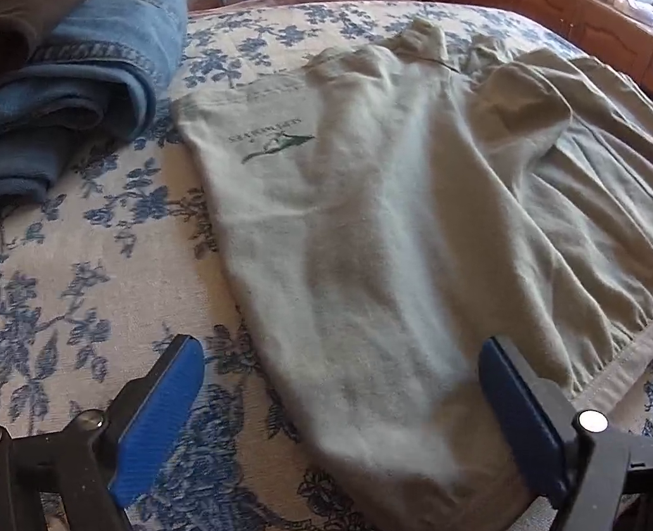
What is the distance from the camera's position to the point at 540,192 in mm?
172

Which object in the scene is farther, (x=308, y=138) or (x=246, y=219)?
(x=308, y=138)

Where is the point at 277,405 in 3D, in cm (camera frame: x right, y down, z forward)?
(-1.5, 4.3, 11.5)

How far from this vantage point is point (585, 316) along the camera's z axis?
12.3 centimetres

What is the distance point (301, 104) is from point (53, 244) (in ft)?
0.501

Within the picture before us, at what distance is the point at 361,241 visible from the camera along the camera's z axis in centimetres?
14.5

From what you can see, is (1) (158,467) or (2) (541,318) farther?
(2) (541,318)

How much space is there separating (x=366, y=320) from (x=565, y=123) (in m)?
0.172

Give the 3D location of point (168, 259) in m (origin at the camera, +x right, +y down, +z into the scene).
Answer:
(-0.063, -0.002, 0.147)

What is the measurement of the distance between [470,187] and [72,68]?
195 mm

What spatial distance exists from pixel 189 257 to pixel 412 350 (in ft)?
0.297

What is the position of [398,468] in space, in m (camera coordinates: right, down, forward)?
(0.019, 0.055, 0.094)

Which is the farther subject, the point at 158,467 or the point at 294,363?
the point at 294,363

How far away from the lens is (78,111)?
0.158 m

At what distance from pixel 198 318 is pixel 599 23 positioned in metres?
1.617

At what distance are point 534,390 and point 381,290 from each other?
6.4 centimetres

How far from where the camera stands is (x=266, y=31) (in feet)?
0.943

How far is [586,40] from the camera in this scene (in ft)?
3.496

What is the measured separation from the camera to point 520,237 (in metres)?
0.141

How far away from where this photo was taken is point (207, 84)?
238mm

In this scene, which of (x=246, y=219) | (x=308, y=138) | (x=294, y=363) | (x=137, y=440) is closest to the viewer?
(x=137, y=440)

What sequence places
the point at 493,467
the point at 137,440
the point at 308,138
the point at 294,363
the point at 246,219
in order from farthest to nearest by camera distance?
1. the point at 308,138
2. the point at 246,219
3. the point at 294,363
4. the point at 493,467
5. the point at 137,440

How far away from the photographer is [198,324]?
131 millimetres
